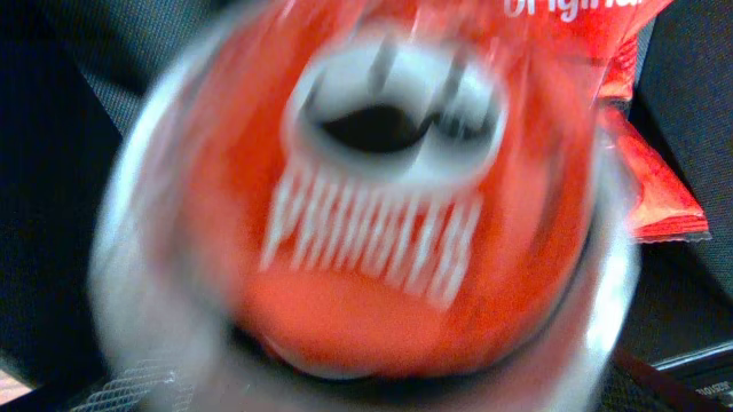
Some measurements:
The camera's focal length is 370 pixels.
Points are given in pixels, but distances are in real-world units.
The estimated distance from the point at (104, 156) to the point at (708, 127) is 204 mm.
The point at (712, 311) has a depth from the camera of 133 mm.
The camera sees the point at (104, 156) at a depth of 123 mm.
The estimated distance from the point at (712, 311) to the point at (105, 142) is 219 mm.
The 3D distance between the point at (706, 335) and the point at (141, 80) comes to 205 mm.
